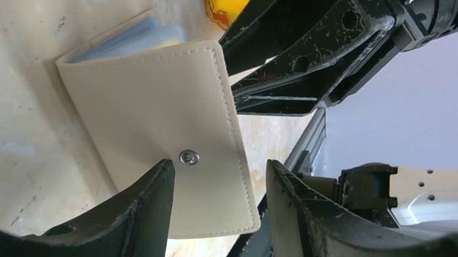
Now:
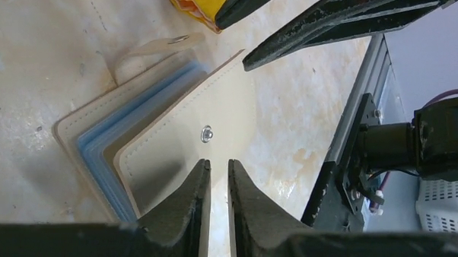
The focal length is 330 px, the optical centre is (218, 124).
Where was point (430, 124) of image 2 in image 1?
[351, 183]
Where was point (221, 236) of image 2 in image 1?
hidden
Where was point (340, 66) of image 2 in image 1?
[293, 119]
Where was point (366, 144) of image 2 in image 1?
[300, 188]
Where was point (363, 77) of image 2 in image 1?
[305, 138]
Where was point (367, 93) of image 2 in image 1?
[306, 150]
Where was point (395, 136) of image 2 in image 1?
[325, 187]
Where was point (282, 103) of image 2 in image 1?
[252, 126]
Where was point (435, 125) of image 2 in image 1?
[354, 185]
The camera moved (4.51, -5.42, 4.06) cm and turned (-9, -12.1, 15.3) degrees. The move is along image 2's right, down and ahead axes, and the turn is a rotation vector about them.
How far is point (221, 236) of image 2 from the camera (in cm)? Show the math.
Same point in image 1: hidden, so can't triangulate
Depth ~ 22.2 cm
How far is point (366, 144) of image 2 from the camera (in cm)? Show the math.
Same point in image 1: (300, 188)
Lens distortion: small
Corrected for the turn = (300, 188) rotated by (9, 12.1, -15.3) degrees = (385, 104)
Disparity in y = 104 - 144 = -40 px
Pixels from centre = 104 - 124 = -20 px
Depth = (focal length * move down - pixels from centre * move ahead) / disparity = (330 * (-5.42) - (-20) * 4.06) / (-40) = (-1788.6 - (-81.2)) / (-40) = -1707.4 / (-40) = 42.7 cm
